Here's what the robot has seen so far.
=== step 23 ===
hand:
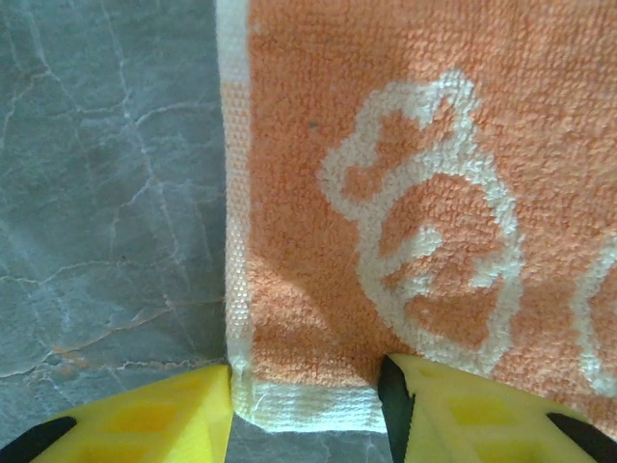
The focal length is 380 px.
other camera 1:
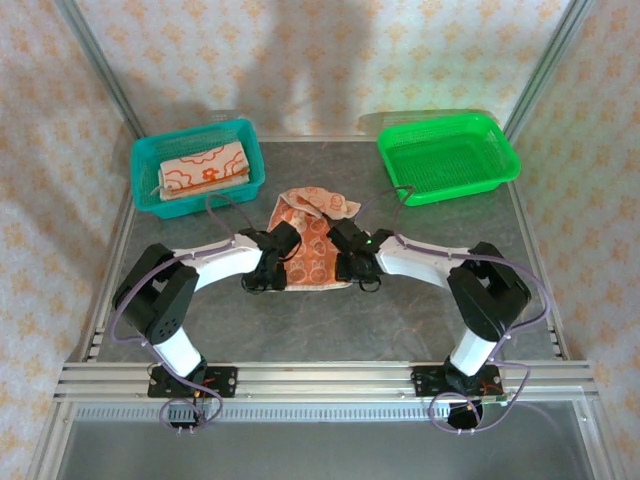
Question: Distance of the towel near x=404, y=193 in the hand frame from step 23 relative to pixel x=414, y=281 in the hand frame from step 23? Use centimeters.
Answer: 2.0

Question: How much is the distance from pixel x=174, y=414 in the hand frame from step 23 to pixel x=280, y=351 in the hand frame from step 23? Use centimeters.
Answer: 2.9

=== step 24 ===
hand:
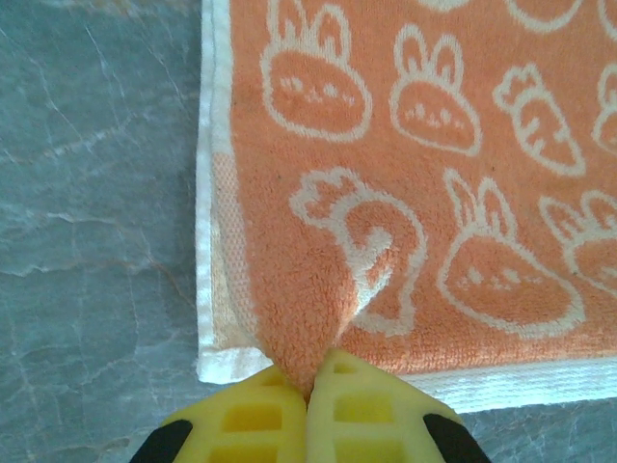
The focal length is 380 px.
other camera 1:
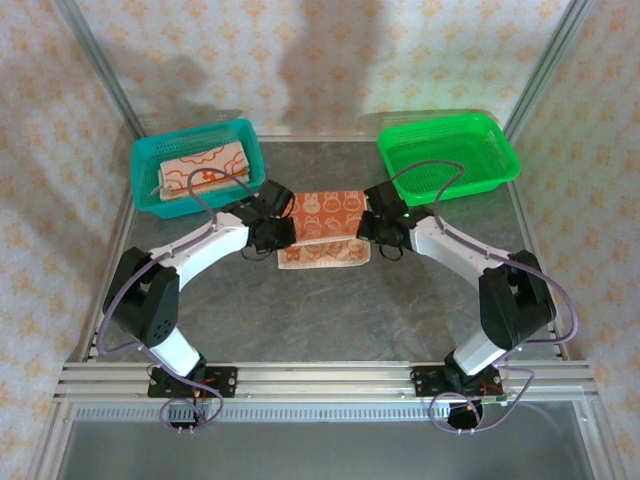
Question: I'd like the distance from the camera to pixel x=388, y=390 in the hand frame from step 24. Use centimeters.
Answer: 6.8

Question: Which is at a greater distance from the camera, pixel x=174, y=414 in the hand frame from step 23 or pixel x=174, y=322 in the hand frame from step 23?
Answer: pixel x=174, y=322 in the hand frame from step 23

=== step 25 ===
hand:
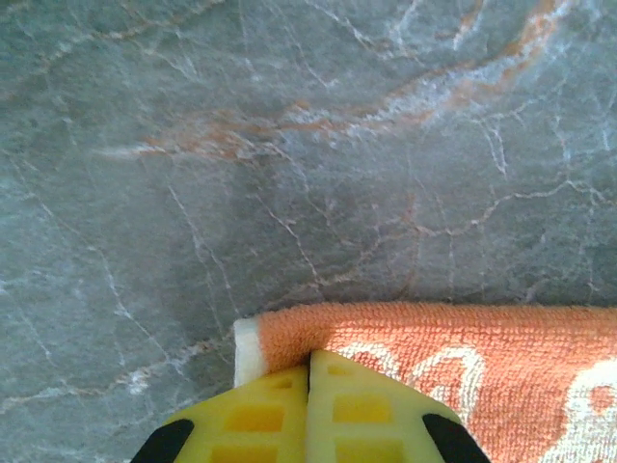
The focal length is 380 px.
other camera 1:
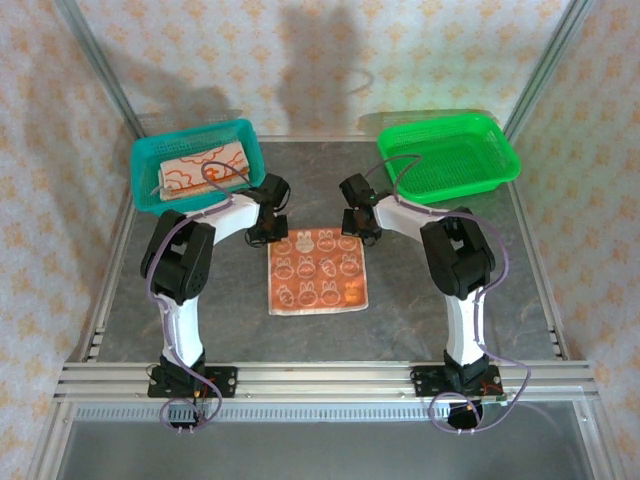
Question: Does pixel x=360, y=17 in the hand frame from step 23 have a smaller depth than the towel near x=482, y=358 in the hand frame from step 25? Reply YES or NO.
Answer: YES.

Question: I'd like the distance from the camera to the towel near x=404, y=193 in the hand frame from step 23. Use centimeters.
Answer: 7.9

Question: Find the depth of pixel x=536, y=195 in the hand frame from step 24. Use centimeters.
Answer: 17.2

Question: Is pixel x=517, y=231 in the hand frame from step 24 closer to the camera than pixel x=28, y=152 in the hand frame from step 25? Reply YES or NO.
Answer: NO.

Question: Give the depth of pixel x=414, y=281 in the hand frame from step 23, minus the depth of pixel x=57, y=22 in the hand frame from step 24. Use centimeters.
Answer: -5.5

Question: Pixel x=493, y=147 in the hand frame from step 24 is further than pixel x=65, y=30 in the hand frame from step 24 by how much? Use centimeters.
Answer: 3.4

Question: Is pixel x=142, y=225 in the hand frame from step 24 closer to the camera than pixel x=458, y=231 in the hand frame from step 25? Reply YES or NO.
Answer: NO.

